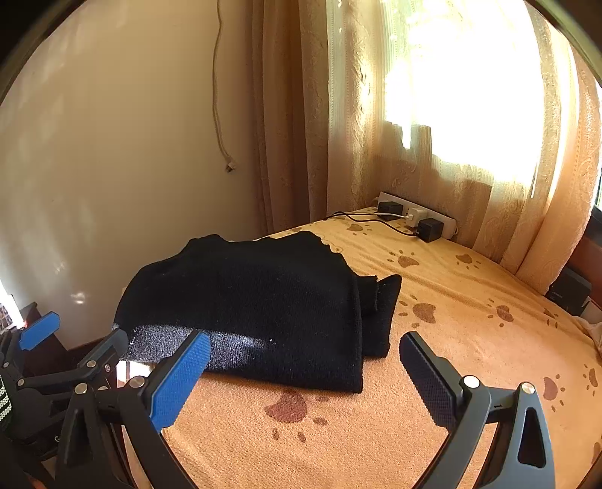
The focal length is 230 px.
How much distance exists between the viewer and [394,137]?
1.756 ft

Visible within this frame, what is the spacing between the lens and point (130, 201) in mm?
820

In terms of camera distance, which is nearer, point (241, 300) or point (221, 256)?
point (241, 300)

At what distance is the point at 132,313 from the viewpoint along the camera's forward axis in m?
0.235

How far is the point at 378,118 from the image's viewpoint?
544mm

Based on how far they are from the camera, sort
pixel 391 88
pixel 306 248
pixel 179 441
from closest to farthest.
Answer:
pixel 179 441
pixel 306 248
pixel 391 88

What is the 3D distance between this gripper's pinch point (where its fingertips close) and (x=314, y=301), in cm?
10.2

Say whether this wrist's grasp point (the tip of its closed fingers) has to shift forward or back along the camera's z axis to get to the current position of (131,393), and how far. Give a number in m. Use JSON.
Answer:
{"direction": "back", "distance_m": 0.076}

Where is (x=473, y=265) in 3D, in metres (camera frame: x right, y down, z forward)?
(0.354, 0.000, 0.394)

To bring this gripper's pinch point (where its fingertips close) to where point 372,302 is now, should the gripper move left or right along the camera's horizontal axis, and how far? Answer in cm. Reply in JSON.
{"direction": "right", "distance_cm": 7.1}

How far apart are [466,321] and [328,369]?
0.753 ft

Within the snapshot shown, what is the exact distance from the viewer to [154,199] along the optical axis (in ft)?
2.918

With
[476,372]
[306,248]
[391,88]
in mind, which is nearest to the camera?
[476,372]

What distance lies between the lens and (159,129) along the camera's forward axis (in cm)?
75.4

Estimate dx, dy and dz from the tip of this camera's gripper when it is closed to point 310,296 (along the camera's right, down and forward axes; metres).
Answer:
(0.005, -0.005, 0.104)

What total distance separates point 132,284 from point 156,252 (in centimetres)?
85.2

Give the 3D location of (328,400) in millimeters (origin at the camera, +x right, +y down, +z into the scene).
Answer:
(24, 134, 201)

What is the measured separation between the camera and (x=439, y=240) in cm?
48.5

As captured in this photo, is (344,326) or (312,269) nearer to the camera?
(344,326)

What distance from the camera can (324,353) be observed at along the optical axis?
0.202 m

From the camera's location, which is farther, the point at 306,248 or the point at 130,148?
the point at 130,148

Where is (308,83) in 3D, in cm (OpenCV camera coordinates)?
(1.4, -59.3, 59.2)

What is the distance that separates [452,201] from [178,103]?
43.78 inches

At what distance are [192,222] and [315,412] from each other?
3.554 ft

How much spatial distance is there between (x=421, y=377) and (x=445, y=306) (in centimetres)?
28.3

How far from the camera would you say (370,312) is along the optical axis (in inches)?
9.10

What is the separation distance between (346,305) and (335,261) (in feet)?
0.288
